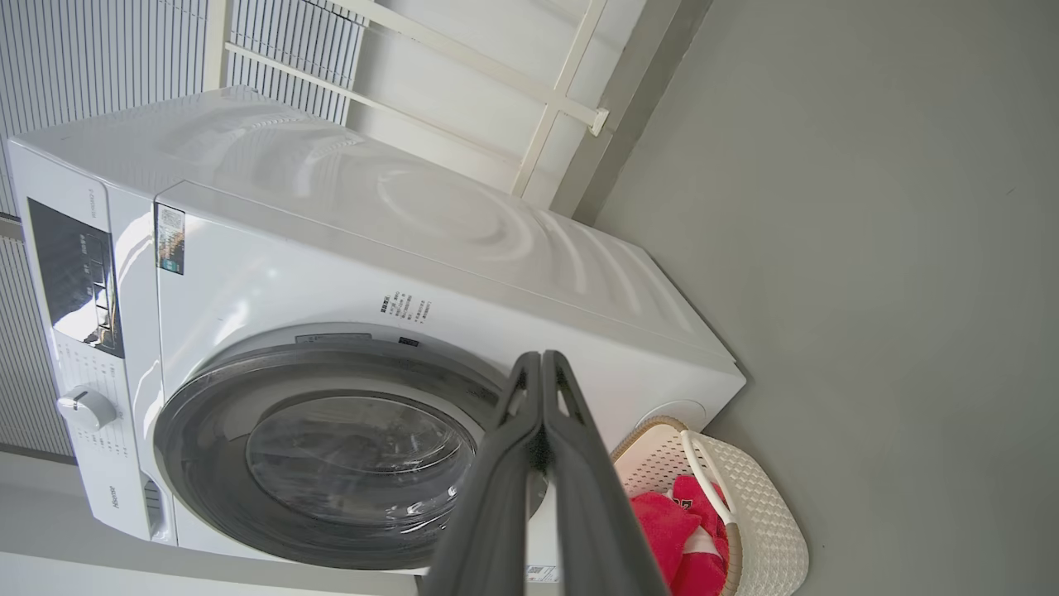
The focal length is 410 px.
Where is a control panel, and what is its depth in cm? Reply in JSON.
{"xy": [75, 281], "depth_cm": 37.9}
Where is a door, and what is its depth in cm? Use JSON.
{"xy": [348, 454], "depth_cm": 59.9}
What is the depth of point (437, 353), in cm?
46.2
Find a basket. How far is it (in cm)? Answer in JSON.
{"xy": [761, 513], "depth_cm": 41.4}
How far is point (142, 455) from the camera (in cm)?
49.8
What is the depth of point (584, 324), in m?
0.499
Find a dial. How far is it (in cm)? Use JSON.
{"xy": [88, 406], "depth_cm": 44.5}
